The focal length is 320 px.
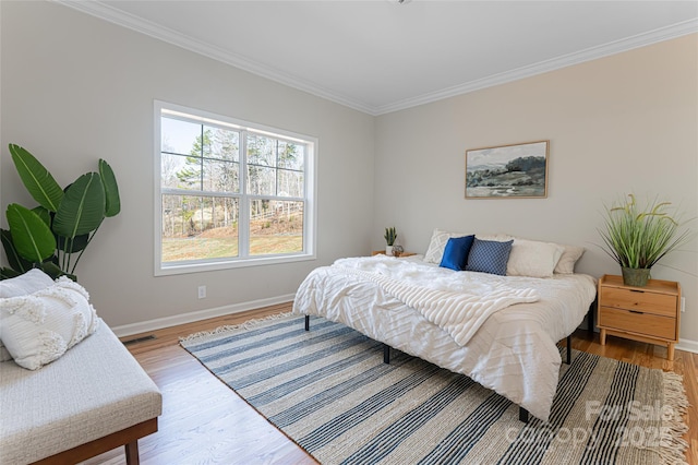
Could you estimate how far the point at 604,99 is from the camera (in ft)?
10.1

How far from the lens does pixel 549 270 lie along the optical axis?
2.98 m

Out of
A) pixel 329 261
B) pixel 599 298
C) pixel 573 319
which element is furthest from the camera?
pixel 329 261

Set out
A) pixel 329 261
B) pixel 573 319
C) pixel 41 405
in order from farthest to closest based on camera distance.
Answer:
pixel 329 261, pixel 573 319, pixel 41 405

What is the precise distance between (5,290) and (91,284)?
1.33 meters

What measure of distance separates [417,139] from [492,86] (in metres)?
1.10

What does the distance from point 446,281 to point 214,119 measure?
2.73 metres

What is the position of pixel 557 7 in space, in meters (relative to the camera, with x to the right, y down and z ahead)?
(1.58, -1.71, 2.46)

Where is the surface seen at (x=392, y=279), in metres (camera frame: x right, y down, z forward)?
(0.33, 0.36, 2.46)

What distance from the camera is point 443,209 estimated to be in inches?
167

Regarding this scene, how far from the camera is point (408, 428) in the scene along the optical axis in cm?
168

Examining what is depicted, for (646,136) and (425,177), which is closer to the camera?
(646,136)

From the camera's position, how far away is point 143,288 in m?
2.94

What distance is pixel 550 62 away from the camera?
3303 millimetres

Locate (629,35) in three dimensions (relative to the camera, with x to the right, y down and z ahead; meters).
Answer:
(2.45, -1.72, 2.83)

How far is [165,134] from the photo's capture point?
3.10 meters

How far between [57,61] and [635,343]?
523 centimetres

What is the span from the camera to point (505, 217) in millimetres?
3703

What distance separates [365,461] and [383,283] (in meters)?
1.17

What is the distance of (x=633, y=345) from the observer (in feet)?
9.13

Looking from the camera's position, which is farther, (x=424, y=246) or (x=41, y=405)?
(x=424, y=246)

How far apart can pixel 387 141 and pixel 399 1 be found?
2.50 metres
